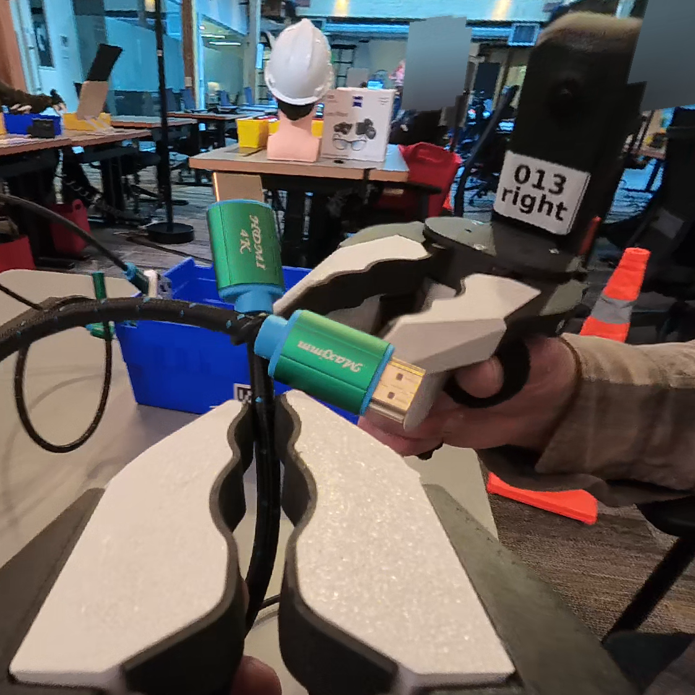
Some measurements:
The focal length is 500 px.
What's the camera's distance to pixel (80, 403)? 0.487 m
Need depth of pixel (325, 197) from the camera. 3.058 m
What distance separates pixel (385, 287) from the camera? 0.228 m
